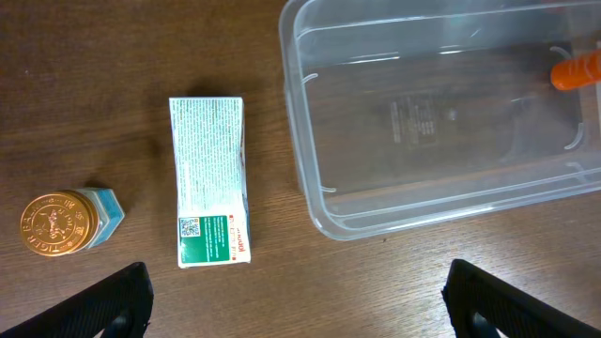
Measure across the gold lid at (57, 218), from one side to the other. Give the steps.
Physical span ≈ 3.6 cm
Edge pixels: (52, 194), (66, 253)
Apparent span = √((66 − 52)² + (253 − 194)²) = 61 px
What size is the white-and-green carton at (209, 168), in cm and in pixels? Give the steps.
Physical span ≈ 11.7 cm
Edge pixels: (206, 98), (214, 264)
Apparent span = √((214 − 206)² + (264 − 98)²) = 166 px
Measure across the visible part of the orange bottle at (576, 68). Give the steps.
Physical span ≈ 2.5 cm
Edge pixels: (574, 59), (582, 85)
Apparent span = √((582 − 574)² + (85 − 59)²) = 27 px
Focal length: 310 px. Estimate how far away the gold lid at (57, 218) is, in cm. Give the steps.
Depth = focal length × physical span ÷ apparent span = 310 × 3.6 ÷ 61 = 18.3 cm
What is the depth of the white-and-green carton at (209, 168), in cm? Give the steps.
Depth = focal length × physical span ÷ apparent span = 310 × 11.7 ÷ 166 = 21.8 cm
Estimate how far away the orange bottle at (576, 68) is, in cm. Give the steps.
Depth = focal length × physical span ÷ apparent span = 310 × 2.5 ÷ 27 = 28.7 cm
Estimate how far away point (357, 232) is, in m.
0.263
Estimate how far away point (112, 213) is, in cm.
21.0
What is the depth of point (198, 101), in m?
0.213
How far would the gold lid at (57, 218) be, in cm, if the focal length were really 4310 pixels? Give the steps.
Depth = focal length × physical span ÷ apparent span = 4310 × 3.6 ÷ 61 = 254.4 cm
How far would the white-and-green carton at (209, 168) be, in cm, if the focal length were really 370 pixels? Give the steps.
Depth = focal length × physical span ÷ apparent span = 370 × 11.7 ÷ 166 = 26.1 cm
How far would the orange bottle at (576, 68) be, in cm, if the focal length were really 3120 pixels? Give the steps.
Depth = focal length × physical span ÷ apparent span = 3120 × 2.5 ÷ 27 = 288.9 cm
